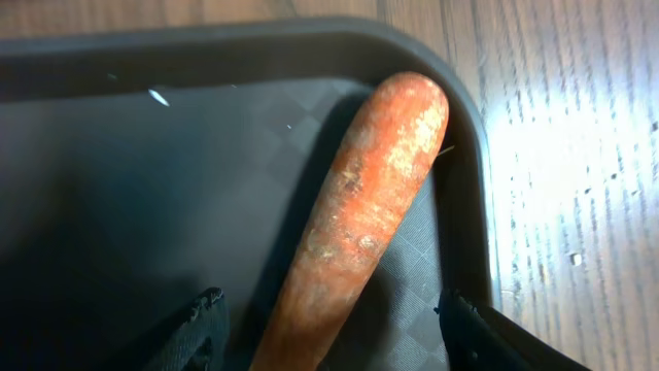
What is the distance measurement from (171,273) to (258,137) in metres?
0.056

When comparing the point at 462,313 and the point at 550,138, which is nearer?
the point at 462,313

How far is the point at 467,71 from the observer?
12.0 centimetres

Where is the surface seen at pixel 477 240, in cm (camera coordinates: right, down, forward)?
(4.6, 1.7, 10.6)

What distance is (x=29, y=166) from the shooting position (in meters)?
0.113

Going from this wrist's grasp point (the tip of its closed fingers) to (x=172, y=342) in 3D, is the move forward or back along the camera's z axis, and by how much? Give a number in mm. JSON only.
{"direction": "back", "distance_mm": 30}

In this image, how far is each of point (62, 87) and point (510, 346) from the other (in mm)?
147

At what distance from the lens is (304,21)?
0.102 meters

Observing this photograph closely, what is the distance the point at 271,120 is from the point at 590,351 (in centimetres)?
14.3

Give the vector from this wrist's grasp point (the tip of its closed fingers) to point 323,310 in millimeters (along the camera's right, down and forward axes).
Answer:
(-1, 3, 3)

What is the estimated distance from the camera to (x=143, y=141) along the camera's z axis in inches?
4.49

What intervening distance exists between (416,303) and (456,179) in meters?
0.045

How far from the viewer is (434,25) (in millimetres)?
119

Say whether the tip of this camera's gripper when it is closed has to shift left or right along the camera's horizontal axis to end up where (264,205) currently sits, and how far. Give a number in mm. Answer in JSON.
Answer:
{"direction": "left", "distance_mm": 22}

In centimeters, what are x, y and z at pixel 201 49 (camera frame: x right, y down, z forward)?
(-4.1, -4.2, 10.4)

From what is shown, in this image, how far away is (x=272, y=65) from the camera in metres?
0.111

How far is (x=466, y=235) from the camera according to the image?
0.110 metres

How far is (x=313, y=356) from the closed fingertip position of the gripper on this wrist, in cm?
1.9

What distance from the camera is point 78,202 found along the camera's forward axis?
113 mm

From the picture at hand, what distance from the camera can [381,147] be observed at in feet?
0.313

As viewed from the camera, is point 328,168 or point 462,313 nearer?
point 462,313

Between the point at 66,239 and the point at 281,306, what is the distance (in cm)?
7.8

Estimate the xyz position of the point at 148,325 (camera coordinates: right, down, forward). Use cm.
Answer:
(-6.3, 4.8, 11.4)

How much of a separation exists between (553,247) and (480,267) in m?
0.036

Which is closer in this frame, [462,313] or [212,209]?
[462,313]
